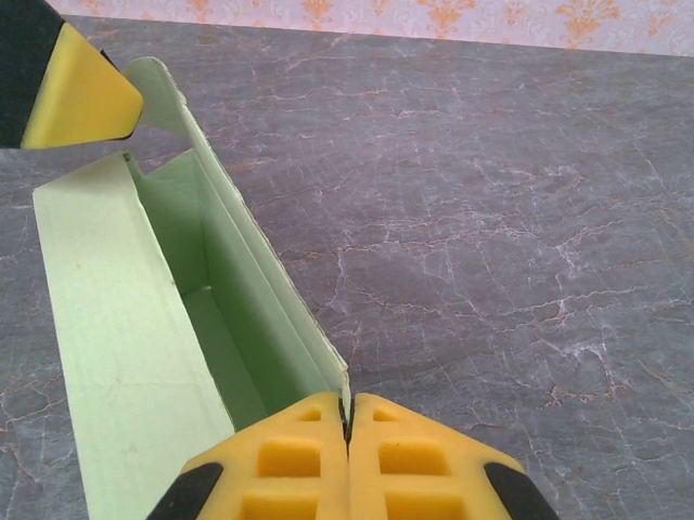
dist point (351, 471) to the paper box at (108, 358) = 85 millimetres
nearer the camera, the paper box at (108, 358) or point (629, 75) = the paper box at (108, 358)
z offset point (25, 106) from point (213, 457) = 45 millimetres
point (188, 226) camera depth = 206 millimetres
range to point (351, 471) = 61 millimetres
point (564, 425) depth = 210 millimetres
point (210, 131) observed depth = 365 millimetres
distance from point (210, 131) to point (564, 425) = 336 millimetres
